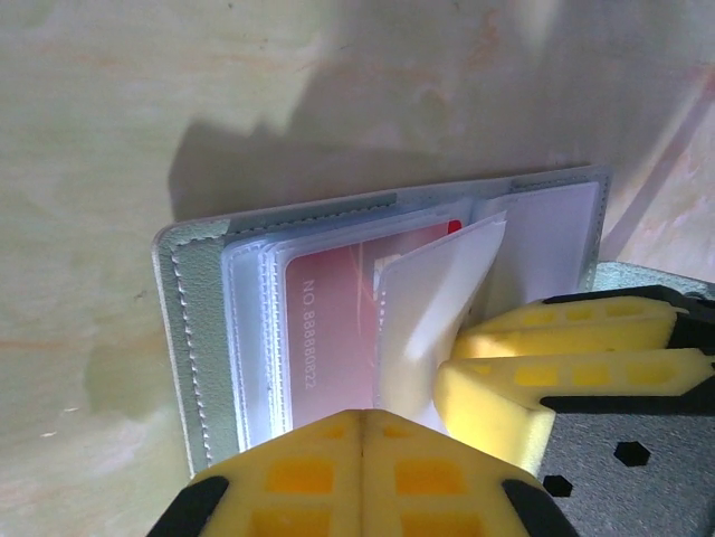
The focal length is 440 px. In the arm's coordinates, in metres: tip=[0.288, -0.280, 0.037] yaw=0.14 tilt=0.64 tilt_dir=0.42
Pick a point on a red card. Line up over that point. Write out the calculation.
Red card: pixel (330, 337)
Going straight down, the gripper lands at: (329, 375)
Gap right in the picture ≈ 0.000 m
Gap up in the picture ≈ 0.010 m
Picture right, in the arm's axes = (cos(yaw), sin(yaw)) = (cos(0.14), sin(0.14)) = (0.990, 0.140)
Picture up, in the arm's axes = (-sin(yaw), cos(yaw)) = (-0.140, 0.990)
Move = gap right · picture right + gap up · picture up = 0.000 · (0.990, 0.140) + 0.010 · (-0.140, 0.990) = (-0.001, 0.010) m
Target = tip + move = (0.288, -0.280) + (-0.001, 0.010) = (0.287, -0.270) m
Distance to move = √((-0.001)² + 0.010²) = 0.010 m
Lined up to begin with (within 0.02 m)? 0.010 < 0.02, so yes
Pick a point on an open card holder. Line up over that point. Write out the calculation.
Open card holder: pixel (196, 337)
Going straight down, the gripper lands at: (329, 375)
Gap right in the picture ≈ -0.029 m
Gap up in the picture ≈ 0.017 m
Picture right, in the arm's axes = (cos(yaw), sin(yaw)) = (cos(0.14), sin(0.14)) = (0.990, 0.140)
Picture up, in the arm's axes = (-sin(yaw), cos(yaw)) = (-0.140, 0.990)
Move = gap right · picture right + gap up · picture up = -0.029 · (0.990, 0.140) + 0.017 · (-0.140, 0.990) = (-0.031, 0.013) m
Target = tip + move = (0.288, -0.280) + (-0.031, 0.013) = (0.257, -0.267) m
Distance to move = √((-0.031)² + 0.013²) = 0.034 m
Lined up to begin with (within 0.02 m)? 0.034 ≥ 0.02, so no
